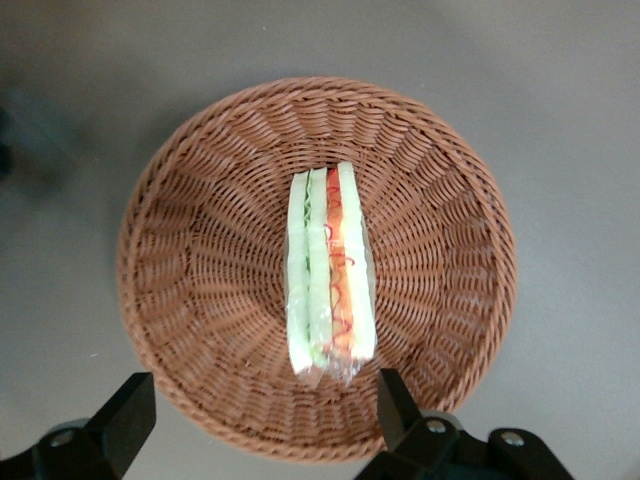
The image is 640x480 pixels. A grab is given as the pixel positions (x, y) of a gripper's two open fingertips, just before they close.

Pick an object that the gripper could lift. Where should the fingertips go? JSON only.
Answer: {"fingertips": [[271, 305], [388, 297]]}

